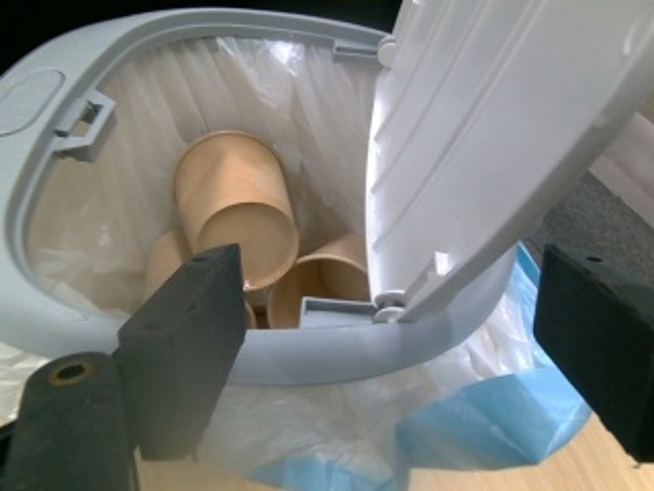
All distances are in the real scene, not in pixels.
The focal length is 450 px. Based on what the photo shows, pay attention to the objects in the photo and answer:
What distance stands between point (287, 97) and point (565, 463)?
1.112 ft

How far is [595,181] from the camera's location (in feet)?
4.688

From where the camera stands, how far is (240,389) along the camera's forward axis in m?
0.130

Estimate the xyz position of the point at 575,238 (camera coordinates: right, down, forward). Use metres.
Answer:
(0.743, -0.022, 1.284)

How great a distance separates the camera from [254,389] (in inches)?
5.15

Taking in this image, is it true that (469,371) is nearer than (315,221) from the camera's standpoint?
Yes

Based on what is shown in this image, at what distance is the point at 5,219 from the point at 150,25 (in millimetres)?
123

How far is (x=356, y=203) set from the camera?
0.942 ft

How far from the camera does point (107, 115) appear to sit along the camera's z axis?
0.182 meters

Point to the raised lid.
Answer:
(511,131)

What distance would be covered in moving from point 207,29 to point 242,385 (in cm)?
18.7

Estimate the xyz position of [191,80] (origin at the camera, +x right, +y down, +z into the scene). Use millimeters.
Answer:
(-74, -90, 246)

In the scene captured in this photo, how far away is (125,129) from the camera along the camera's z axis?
239mm

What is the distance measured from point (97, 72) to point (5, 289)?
108 mm

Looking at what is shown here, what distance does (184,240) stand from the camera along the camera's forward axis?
0.274 m

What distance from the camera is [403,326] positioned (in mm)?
127

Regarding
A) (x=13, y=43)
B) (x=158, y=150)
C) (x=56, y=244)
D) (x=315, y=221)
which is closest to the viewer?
(x=56, y=244)

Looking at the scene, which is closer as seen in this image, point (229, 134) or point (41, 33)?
point (229, 134)
